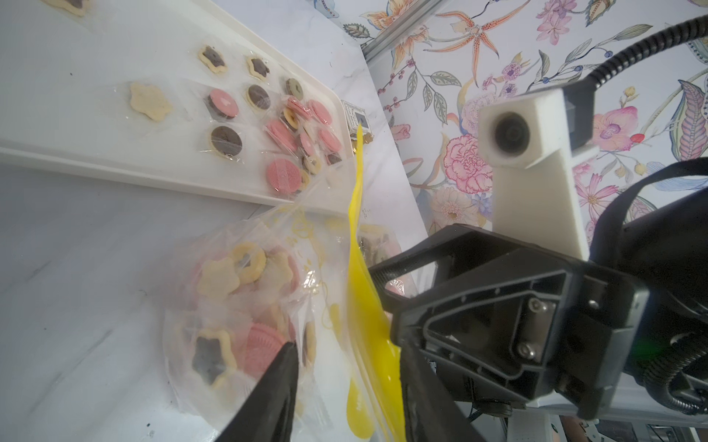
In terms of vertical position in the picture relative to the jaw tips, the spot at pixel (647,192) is further up.
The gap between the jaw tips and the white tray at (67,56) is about 27.8 centimetres.
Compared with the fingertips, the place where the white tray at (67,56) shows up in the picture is higher.
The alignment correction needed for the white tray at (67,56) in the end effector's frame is 20.9 centimetres left and 10.4 centimetres up.
